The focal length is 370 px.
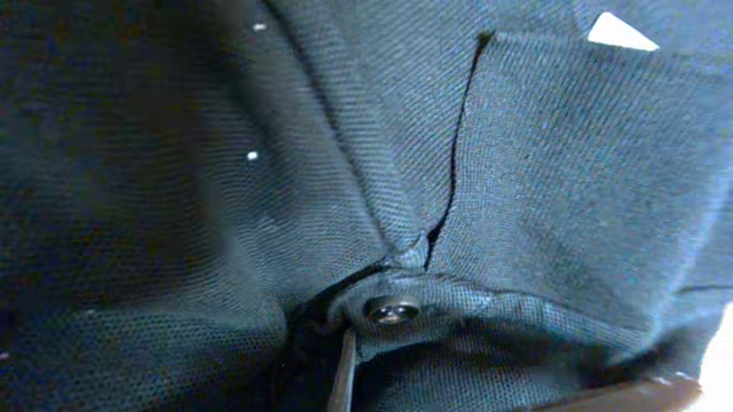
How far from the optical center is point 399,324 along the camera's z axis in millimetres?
103

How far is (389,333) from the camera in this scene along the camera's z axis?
104 mm
